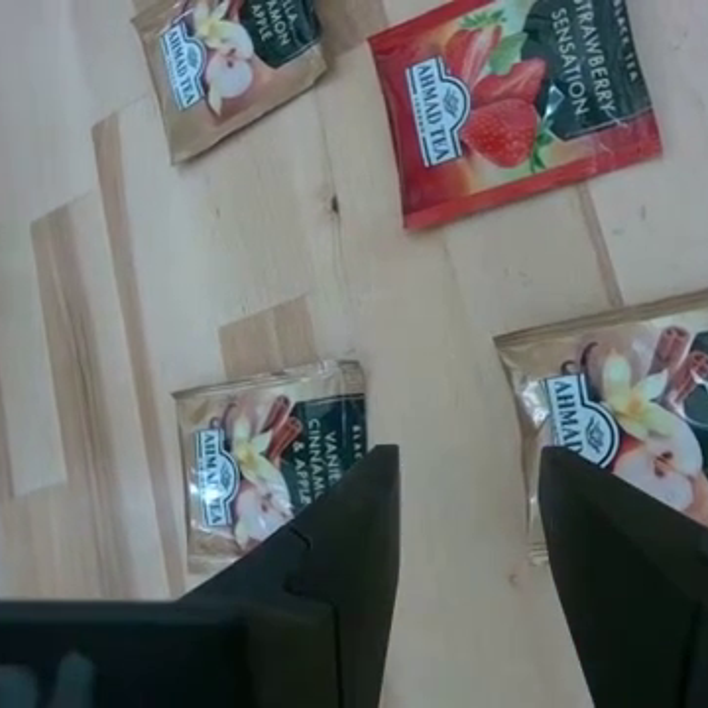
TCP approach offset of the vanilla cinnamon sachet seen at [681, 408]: 2.0 in
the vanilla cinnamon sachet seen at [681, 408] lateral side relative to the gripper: right
